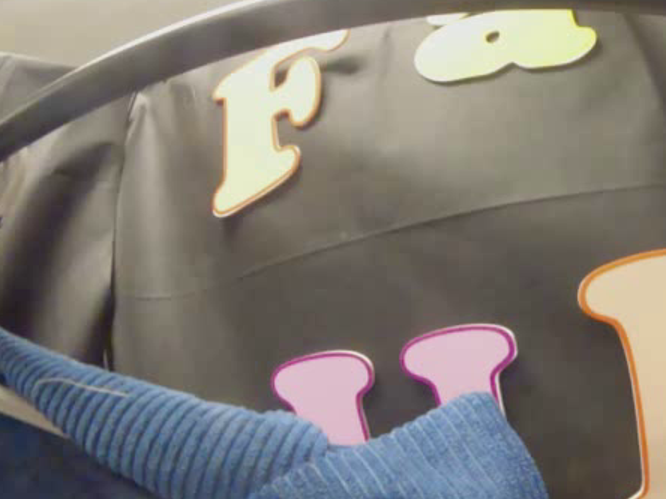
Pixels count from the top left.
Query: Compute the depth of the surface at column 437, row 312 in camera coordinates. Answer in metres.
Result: approximately 0.474 metres
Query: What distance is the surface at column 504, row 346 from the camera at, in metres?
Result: approximately 0.415 metres
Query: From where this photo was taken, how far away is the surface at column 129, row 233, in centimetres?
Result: approximately 81.6 centimetres
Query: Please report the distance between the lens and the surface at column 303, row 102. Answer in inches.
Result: approximately 26.3 inches
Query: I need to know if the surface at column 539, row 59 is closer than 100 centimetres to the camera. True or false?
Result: true
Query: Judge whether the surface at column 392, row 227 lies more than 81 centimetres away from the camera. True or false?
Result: false
